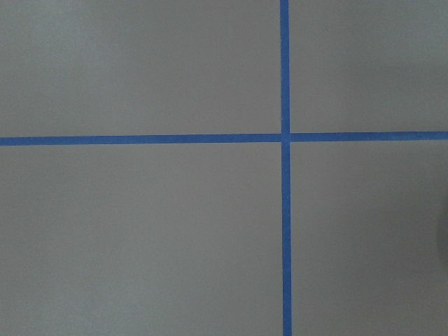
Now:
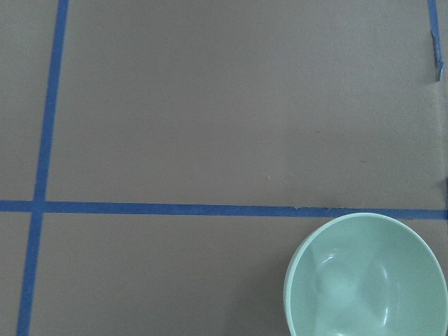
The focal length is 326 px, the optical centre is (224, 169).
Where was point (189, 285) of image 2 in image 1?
[403, 195]
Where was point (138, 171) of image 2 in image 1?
[356, 107]
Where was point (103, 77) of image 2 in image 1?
[322, 29]
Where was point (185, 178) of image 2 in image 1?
[396, 110]
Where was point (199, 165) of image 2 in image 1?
[406, 99]
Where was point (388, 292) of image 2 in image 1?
out of view
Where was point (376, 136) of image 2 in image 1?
out of view
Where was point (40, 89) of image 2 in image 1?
[273, 44]
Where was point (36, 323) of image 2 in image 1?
[290, 223]
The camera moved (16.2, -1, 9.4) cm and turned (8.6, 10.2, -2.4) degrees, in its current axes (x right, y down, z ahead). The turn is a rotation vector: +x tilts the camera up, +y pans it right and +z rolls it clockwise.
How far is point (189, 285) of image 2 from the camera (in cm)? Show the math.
Match in image 1: (403, 195)
Lens distortion: small
Without the rotation = (403, 195) rotated by (-8.6, -10.2, 2.4) degrees = (335, 247)
Shift in x = 335 - 189 = 146 px
Pixels from centre = 335 - 224 = 111 px
Depth = (focal length * move right - pixels from centre * move ahead) / shift = (326 * 16.2 - 111 * 9.4) / 146 = (5281.2 - 1043.4) / 146 = 4237.8 / 146 = 29.0 cm
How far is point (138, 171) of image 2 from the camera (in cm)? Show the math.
Match in image 1: (356, 107)
Lens distortion: small
Without the rotation = (356, 107) rotated by (-8.6, -10.2, 2.4) degrees = (292, 163)
Shift in x = 292 - 138 = 154 px
Pixels from centre = 292 - 224 = 68 px
Depth = (focal length * move right - pixels from centre * move ahead) / shift = (326 * 16.2 - 68 * 9.4) / 154 = (5281.2 - 639.2) / 154 = 4642 / 154 = 30.1 cm
